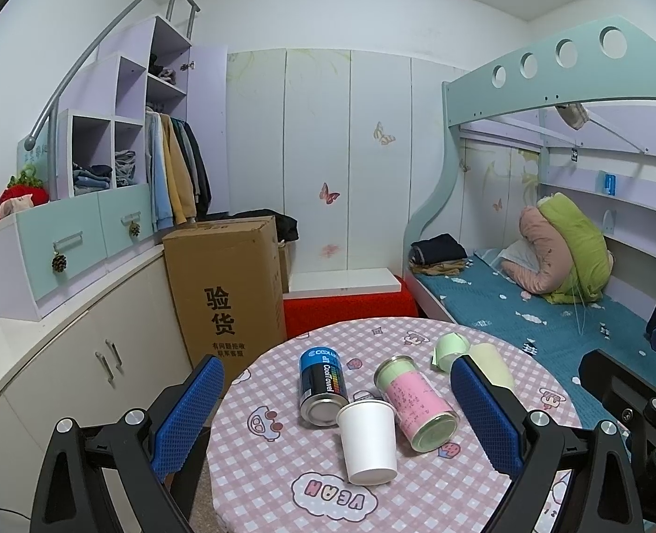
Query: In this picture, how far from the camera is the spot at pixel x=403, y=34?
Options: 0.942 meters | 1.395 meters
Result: 1.395 meters
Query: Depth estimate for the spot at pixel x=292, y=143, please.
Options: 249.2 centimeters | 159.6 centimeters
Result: 159.6 centimeters
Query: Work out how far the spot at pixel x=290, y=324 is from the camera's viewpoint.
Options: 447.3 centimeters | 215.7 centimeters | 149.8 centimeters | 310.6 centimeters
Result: 149.8 centimeters
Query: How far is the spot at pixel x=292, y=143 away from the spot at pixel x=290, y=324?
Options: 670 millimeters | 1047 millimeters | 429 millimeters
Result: 1047 millimeters
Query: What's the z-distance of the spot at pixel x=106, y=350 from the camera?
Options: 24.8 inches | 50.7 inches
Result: 24.8 inches
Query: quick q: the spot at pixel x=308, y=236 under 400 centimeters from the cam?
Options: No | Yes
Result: Yes
